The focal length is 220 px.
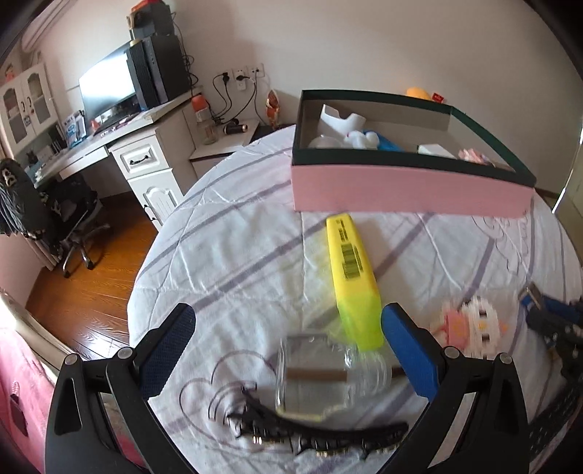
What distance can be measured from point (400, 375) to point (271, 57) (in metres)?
1.30

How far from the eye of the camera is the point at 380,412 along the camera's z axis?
3.33 inches

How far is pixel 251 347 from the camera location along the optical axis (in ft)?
0.39

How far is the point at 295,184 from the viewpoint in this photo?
0.17m

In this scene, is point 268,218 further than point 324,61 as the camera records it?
No

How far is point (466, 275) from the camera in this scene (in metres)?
0.13

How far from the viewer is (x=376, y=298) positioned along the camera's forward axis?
4.61 inches

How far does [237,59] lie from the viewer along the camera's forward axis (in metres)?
0.89

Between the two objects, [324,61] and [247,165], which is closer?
[247,165]

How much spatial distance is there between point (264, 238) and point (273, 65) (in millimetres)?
1181

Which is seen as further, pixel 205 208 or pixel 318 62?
pixel 318 62

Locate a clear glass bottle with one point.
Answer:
(328, 379)

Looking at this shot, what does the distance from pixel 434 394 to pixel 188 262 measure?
0.17 metres

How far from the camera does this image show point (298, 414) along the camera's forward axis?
89 mm

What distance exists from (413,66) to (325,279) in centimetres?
137.7

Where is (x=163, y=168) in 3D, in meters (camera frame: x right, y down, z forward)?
(-0.522, -0.305, 0.823)

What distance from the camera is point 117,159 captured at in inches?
29.91

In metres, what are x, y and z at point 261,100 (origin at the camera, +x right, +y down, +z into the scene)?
(-0.140, -0.780, 1.073)
